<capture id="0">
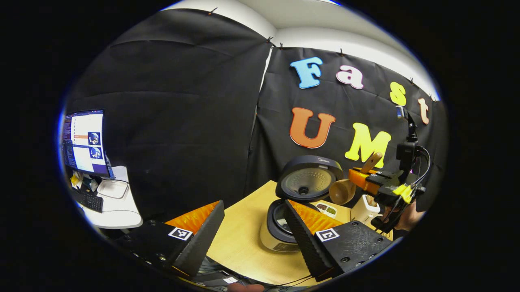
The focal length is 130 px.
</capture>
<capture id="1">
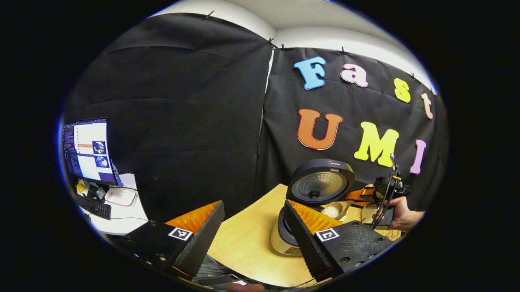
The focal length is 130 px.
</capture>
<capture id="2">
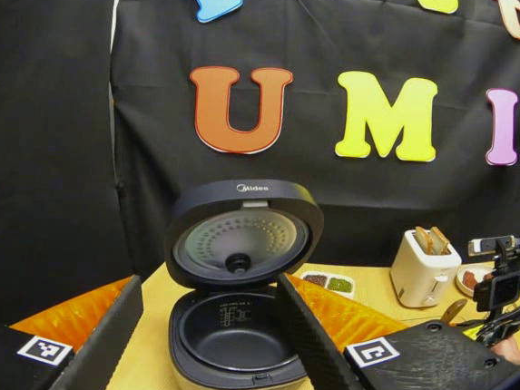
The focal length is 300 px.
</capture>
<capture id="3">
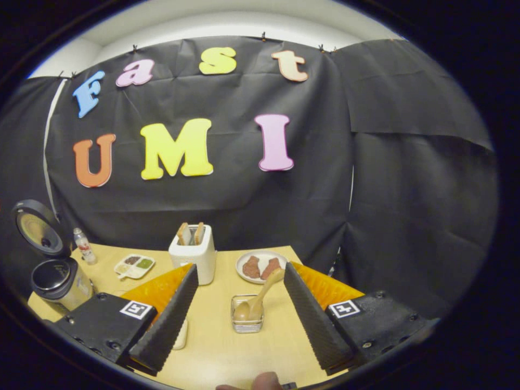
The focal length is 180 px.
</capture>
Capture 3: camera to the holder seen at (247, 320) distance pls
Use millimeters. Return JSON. {"value_mm": 304}
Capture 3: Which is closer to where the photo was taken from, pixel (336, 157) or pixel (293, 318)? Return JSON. {"value": "pixel (293, 318)"}
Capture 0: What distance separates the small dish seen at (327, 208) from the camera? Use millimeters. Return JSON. {"value_mm": 630}
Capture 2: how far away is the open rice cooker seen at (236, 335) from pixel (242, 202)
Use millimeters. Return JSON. {"value_mm": 327}
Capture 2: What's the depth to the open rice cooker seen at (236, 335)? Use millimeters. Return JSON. {"value_mm": 482}
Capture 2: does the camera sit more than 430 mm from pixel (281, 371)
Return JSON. {"value": false}
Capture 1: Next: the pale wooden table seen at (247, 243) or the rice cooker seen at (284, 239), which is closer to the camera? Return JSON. {"value": "rice cooker"}
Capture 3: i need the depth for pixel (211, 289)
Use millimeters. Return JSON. {"value_mm": 480}
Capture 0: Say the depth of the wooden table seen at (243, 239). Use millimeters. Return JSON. {"value_mm": 362}
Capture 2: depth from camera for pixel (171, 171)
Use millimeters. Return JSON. {"value_mm": 928}
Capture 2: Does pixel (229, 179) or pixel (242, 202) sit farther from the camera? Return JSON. {"value": "pixel (229, 179)"}
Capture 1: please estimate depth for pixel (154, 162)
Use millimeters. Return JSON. {"value_mm": 522}
